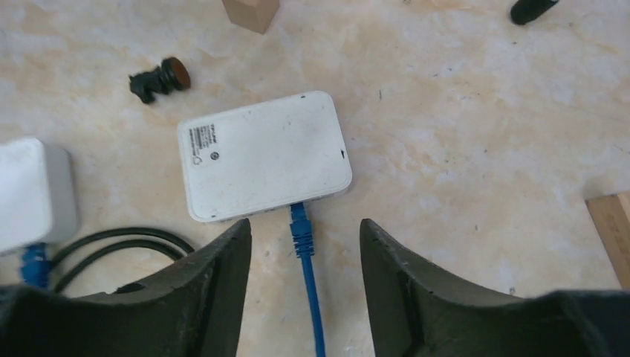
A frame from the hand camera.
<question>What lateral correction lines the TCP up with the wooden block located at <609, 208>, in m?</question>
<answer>0.187 m right</answer>
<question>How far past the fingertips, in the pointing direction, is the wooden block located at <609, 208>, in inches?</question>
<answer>1.3 in</answer>
